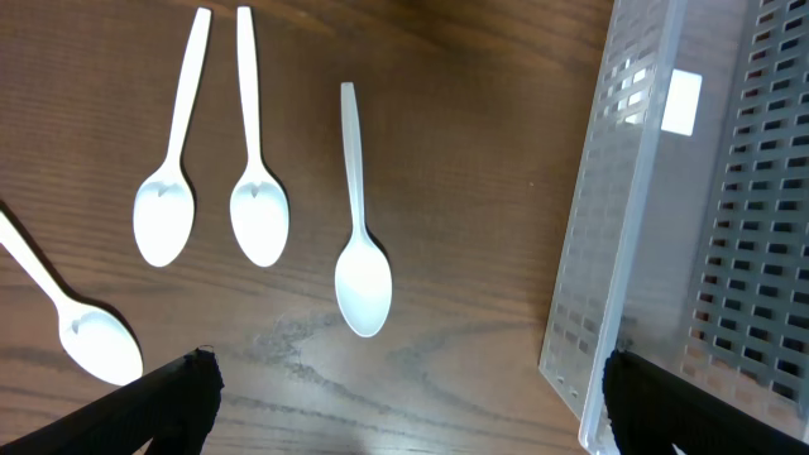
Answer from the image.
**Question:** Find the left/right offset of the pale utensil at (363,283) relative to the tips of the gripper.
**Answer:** Left by 3.0 cm

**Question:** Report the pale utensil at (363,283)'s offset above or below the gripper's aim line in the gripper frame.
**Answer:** Down by 8.5 cm

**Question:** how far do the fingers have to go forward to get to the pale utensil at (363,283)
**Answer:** 16.5 cm

